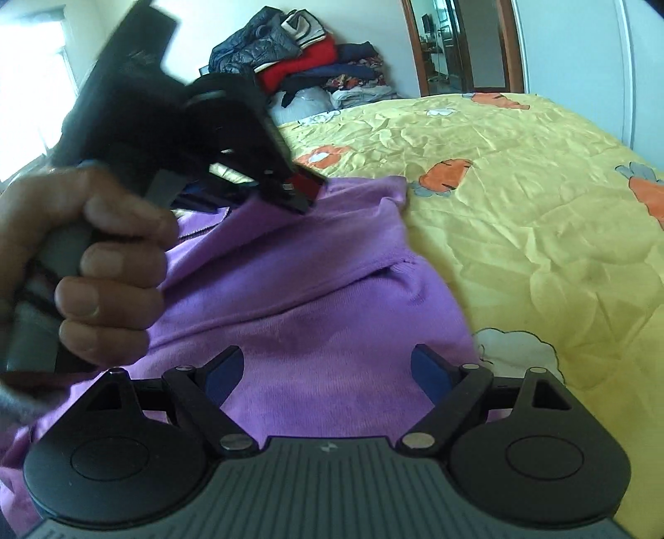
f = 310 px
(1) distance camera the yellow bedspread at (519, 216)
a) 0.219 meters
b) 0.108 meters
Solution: a
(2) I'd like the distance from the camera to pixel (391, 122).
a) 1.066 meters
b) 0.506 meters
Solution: b
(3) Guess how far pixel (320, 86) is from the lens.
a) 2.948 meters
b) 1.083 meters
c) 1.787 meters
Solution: c
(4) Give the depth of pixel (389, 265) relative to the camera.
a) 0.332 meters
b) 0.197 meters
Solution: b
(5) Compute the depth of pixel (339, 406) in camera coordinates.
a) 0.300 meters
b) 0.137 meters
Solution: b
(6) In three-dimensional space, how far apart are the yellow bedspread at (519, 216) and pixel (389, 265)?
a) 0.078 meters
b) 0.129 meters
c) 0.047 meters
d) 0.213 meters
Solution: b
